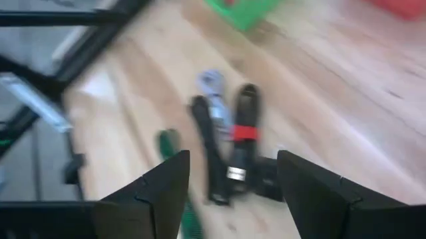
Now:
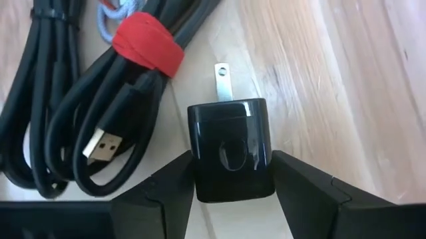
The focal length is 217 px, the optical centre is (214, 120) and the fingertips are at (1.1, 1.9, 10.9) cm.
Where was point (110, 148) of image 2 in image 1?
[243, 175]
